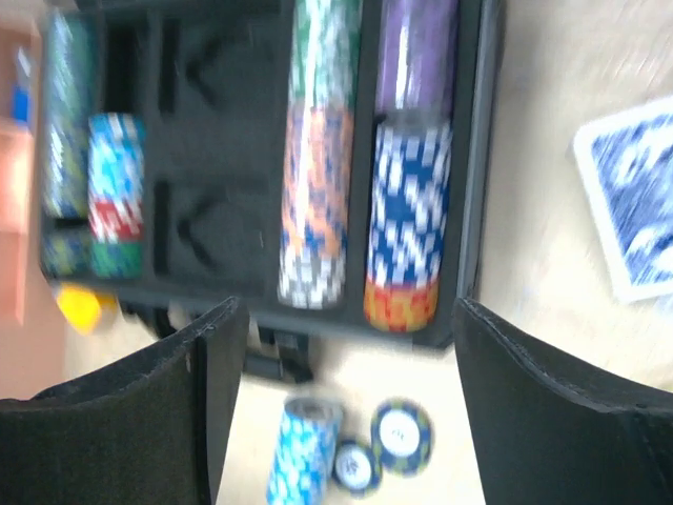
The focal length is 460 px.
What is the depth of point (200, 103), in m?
0.303
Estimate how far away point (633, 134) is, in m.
0.226
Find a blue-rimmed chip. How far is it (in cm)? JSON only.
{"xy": [400, 423], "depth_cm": 29.6}
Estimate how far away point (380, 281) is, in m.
0.234
